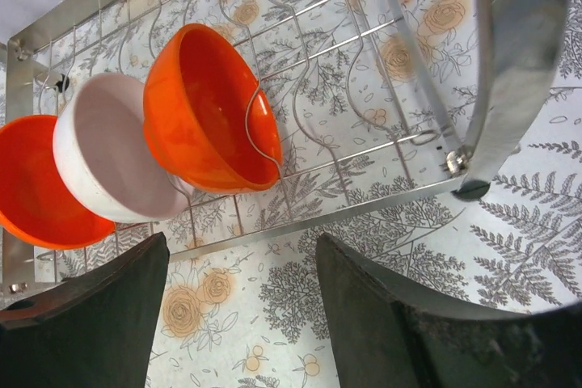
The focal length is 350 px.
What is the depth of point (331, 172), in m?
0.276
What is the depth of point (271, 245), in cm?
28.6
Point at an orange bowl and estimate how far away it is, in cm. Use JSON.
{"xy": [35, 208], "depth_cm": 26.8}
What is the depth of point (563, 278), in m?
0.203
